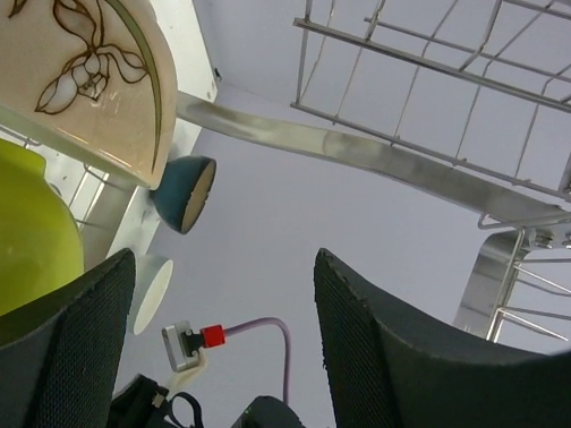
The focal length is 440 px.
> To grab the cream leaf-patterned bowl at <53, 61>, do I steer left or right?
Left, that's it.
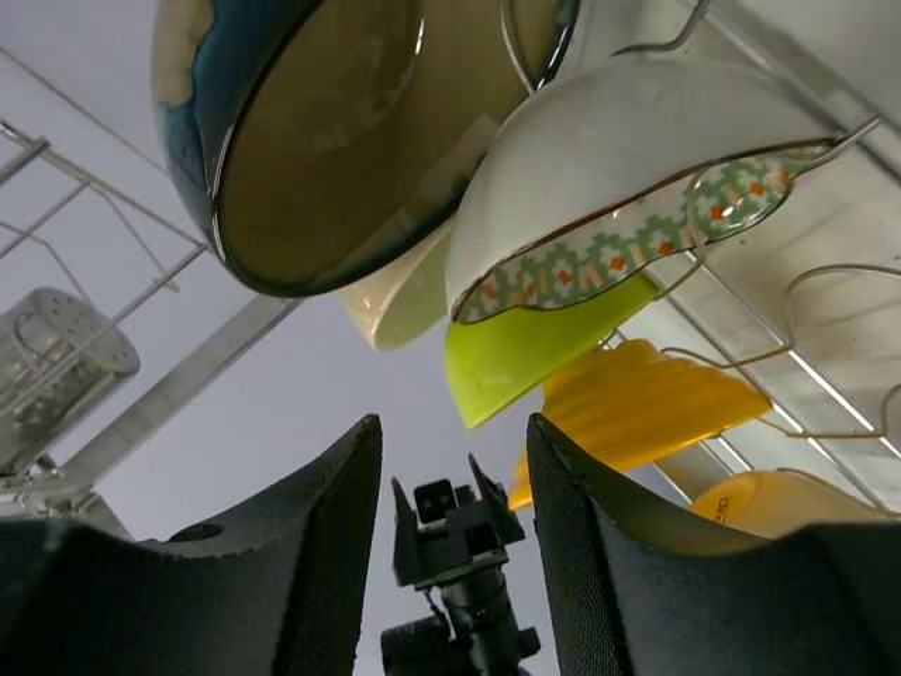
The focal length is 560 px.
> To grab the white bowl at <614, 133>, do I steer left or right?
Right, that's it.
